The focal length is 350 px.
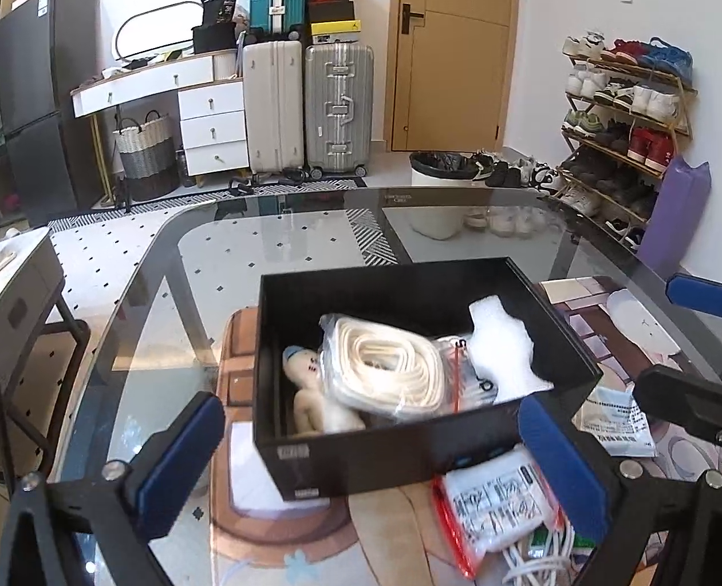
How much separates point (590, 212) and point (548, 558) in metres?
1.835

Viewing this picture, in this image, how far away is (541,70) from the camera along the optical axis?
1.702 m

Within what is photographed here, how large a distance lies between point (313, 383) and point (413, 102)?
7.559 feet

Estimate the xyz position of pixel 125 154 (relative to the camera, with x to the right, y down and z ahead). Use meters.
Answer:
(-1.281, -0.746, 1.482)

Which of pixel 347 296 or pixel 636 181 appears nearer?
pixel 347 296

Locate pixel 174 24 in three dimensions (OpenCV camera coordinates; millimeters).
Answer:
(-1099, -1545, 1370)

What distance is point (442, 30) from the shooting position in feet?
5.756

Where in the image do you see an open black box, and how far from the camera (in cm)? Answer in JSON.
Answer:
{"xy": [433, 450], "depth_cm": 15.0}

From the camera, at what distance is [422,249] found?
40.7 cm

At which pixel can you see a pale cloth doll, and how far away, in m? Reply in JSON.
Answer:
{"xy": [312, 398], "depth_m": 0.186}

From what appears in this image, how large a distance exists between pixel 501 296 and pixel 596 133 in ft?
5.249

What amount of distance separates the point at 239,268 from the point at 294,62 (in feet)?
4.927

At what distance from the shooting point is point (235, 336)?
27.1cm

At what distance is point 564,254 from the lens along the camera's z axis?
412 mm

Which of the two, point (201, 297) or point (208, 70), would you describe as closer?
point (201, 297)

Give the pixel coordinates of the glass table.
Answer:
[272,249]

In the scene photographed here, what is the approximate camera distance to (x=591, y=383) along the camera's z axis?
15.0cm

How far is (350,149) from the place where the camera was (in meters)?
1.713

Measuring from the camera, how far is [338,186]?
169.3cm

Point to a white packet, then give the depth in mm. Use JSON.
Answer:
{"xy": [496, 507], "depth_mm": 140}

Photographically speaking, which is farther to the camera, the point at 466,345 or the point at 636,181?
the point at 636,181
